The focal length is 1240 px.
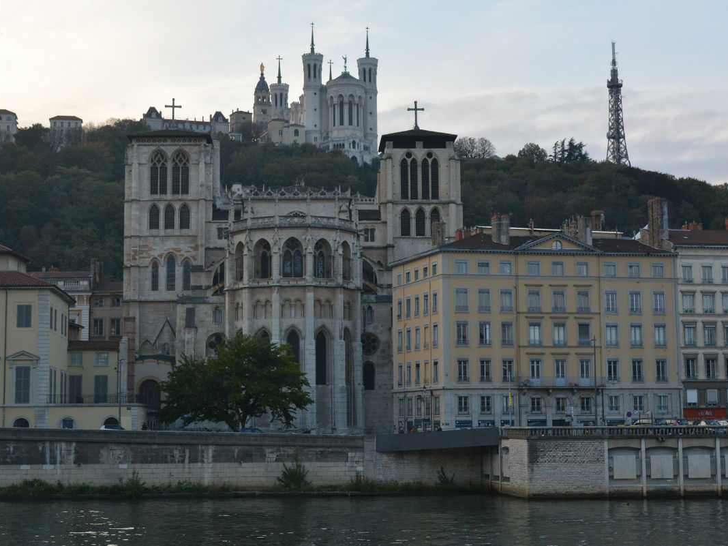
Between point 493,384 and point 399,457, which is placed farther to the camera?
point 493,384

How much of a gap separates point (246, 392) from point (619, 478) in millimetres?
23488

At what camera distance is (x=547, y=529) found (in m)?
47.7

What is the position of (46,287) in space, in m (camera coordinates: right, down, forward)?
(-17.91, 0.85, 69.67)

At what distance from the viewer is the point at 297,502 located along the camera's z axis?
190ft

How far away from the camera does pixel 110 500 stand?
5846 centimetres

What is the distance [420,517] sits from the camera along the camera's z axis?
52.0 metres

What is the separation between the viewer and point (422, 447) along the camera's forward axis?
201ft

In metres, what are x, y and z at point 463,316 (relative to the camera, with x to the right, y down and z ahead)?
(6.04, 2.64, 74.89)

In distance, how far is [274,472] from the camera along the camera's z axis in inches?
2412

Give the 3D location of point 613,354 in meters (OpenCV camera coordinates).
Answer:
(15.27, 4.97, 76.06)

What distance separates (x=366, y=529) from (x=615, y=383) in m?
31.5

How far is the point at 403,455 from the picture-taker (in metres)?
62.7

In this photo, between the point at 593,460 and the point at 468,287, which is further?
the point at 468,287

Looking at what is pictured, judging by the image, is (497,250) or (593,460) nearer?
(593,460)

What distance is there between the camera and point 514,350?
75110mm

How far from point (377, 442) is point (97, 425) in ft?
60.7

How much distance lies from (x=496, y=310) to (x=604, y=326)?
683cm

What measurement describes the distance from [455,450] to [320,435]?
22.7 feet

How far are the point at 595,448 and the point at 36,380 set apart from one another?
1245 inches

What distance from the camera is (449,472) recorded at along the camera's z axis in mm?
62929
